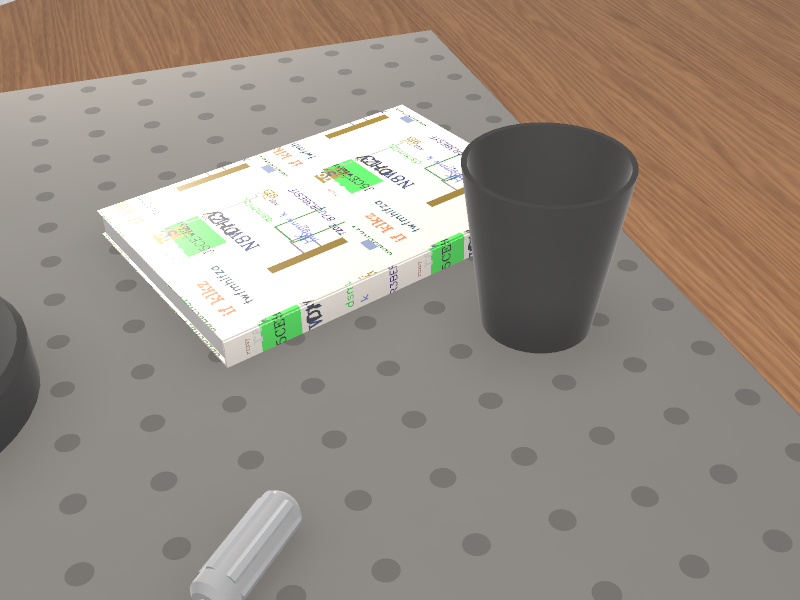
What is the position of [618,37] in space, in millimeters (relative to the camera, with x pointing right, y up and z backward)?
(675, 811, -3045)

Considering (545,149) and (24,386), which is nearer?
(24,386)

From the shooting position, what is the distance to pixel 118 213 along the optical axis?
60.5 cm

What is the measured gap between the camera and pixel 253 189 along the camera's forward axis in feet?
2.051

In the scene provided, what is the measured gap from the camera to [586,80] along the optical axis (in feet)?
9.186

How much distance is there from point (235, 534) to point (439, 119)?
42.0 centimetres

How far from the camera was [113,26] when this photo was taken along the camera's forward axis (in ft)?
10.453

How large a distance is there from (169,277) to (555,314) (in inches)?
8.44

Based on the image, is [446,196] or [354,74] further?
[354,74]

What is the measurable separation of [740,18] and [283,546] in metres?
3.134

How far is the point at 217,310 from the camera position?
0.525m

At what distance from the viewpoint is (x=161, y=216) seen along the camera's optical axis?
0.601 metres

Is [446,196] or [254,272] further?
[446,196]

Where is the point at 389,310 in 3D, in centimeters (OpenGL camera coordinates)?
(-0.6, -0.6, -55.2)

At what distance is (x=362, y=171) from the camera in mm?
641

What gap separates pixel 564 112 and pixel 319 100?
6.469ft

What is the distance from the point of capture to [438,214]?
598 mm
